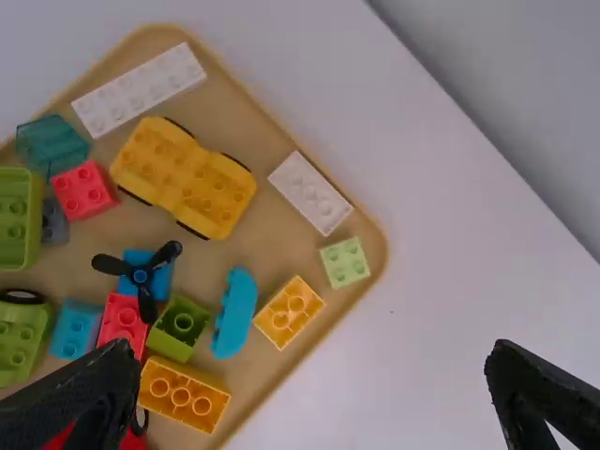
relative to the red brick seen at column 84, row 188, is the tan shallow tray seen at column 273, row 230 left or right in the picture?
right
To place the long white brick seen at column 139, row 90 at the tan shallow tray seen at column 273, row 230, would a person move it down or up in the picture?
down
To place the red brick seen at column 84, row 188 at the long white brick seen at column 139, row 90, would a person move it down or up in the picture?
up
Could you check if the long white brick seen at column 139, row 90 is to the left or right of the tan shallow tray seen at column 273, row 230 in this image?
left
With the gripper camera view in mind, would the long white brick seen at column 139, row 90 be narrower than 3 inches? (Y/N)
Y
